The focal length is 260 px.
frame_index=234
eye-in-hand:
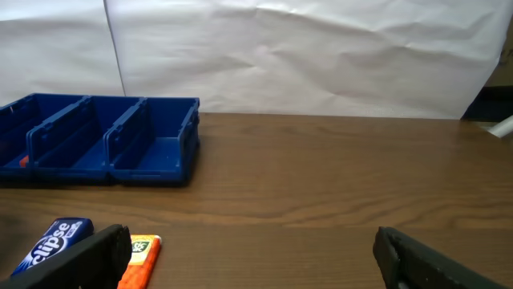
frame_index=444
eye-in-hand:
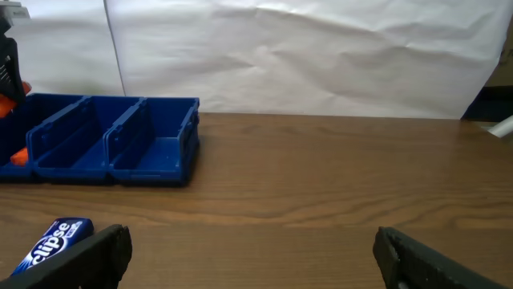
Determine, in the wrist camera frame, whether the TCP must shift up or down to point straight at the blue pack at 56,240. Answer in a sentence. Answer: In my own camera frame, to point at the blue pack at 56,240 I have to go down.
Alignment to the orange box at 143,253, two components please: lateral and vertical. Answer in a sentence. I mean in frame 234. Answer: To center the orange box at 143,253 on the tool axis, the gripper moves 11 cm to the left and 14 cm down.
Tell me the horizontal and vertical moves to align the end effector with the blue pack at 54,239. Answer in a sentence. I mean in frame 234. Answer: Before approaching the blue pack at 54,239, the arm must first move 20 cm to the left and 13 cm down.
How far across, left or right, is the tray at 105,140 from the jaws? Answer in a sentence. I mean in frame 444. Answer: The TCP must translate sideways to align with the tray at 105,140, by 20 cm to the left.
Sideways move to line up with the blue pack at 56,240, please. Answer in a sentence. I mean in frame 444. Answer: Laterally, the blue pack at 56,240 lies away from the gripper tips by 20 cm to the left.
